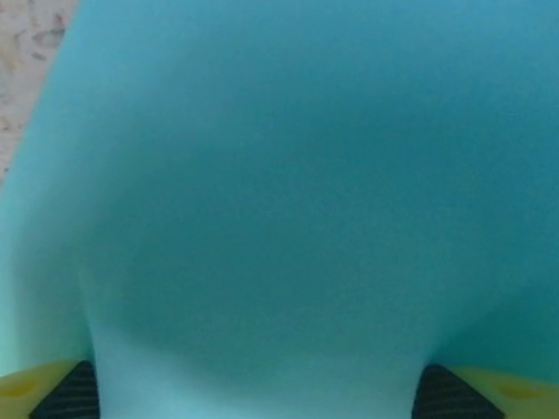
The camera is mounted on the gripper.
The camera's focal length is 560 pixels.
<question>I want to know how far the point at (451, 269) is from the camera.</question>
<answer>8.6 cm</answer>
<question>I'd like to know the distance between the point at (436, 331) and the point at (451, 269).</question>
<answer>1.1 cm</answer>
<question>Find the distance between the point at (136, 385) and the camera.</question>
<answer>9.4 cm</answer>
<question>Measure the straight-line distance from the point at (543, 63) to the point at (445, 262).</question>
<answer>3.1 cm</answer>
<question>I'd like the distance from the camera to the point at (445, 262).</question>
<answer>8.6 cm</answer>
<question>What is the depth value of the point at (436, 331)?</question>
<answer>9.0 cm</answer>
